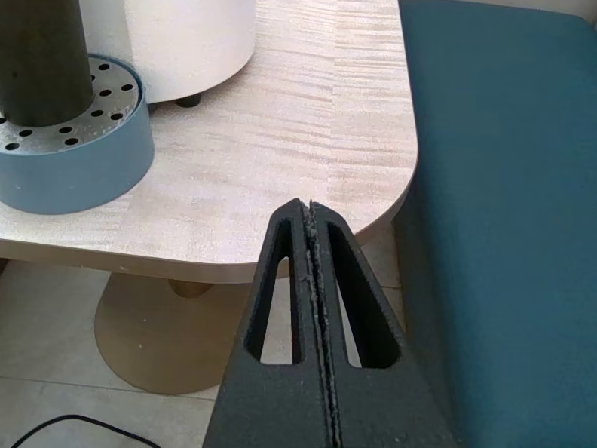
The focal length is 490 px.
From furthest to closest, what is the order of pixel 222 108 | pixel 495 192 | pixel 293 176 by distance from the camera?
1. pixel 495 192
2. pixel 222 108
3. pixel 293 176

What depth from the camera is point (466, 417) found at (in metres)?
0.603

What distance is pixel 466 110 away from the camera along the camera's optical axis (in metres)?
0.987

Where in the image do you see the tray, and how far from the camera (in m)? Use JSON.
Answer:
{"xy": [65, 165], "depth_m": 0.286}

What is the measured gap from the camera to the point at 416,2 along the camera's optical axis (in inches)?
51.64

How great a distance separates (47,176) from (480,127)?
0.842m

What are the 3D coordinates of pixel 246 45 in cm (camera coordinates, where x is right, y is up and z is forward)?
(-4.6, 15.3, 41.9)

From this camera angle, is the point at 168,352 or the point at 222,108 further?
the point at 168,352

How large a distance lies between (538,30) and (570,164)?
1.698ft

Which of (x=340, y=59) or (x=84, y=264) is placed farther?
(x=340, y=59)

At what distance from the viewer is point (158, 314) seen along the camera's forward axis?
3.603 feet

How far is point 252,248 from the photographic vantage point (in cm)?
30.7

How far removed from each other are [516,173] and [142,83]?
0.718 metres

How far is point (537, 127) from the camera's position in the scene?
967 mm

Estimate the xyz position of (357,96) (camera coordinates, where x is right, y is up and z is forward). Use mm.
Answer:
(51, 112, 437)

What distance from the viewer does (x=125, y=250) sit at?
11.65 inches

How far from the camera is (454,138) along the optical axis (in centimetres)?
92.3

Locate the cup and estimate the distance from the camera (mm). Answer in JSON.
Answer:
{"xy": [17, 41], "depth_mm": 254}

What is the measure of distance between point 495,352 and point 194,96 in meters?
0.485
